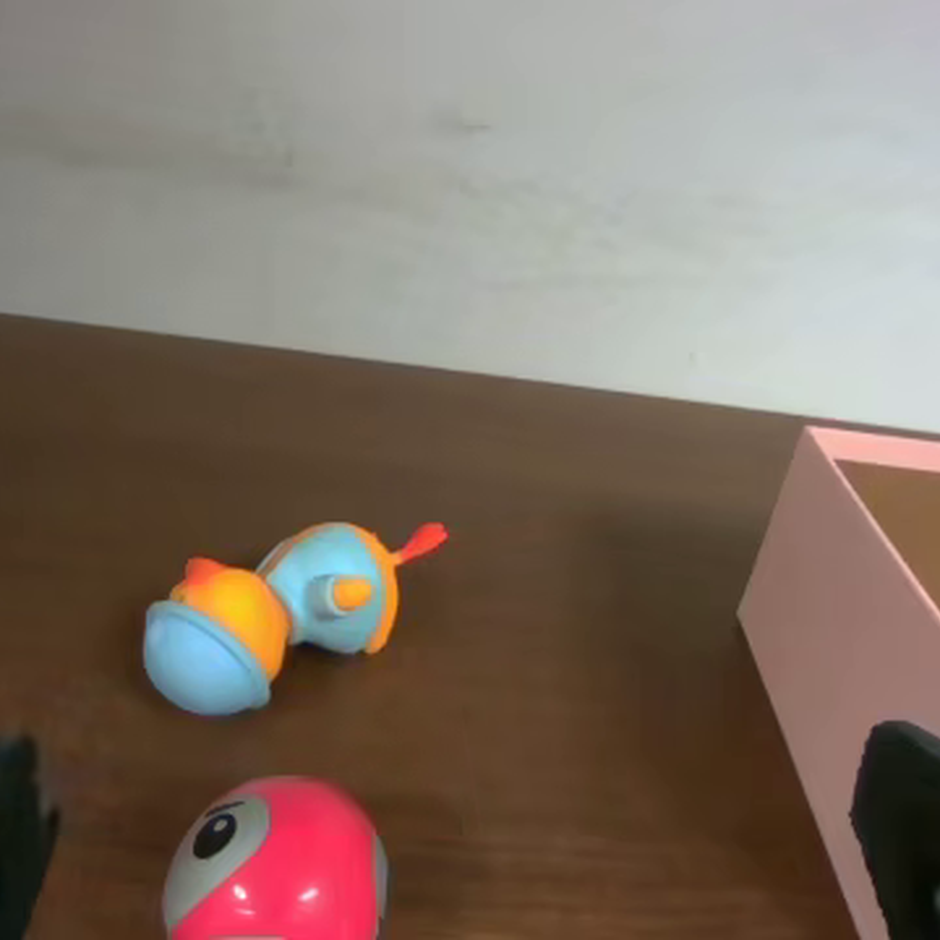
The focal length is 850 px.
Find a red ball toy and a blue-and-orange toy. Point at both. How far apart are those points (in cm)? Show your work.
Red ball toy: at (275, 862), depth ≈ 21.2 cm
Blue-and-orange toy: at (272, 609), depth ≈ 32.0 cm
Gap in the image plane ≈ 5.2 cm
Depth gap = 32.0 - 21.2 = 10.8 cm
Total distance = √(gap in the image plane² + depth gap²) = √(5.2² + 10.8²) = 12.0 cm
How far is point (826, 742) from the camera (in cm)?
31.7
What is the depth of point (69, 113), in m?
0.564
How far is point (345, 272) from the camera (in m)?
0.604
